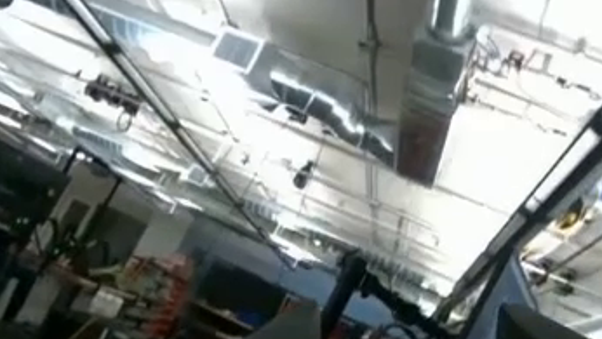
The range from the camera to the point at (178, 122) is 5.111 m.
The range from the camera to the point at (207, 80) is 4.573 m.
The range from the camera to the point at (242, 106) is 4.780 m.
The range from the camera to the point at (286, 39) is 3.689 m.
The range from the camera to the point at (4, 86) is 5.064 m.
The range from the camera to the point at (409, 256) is 4.920 m.
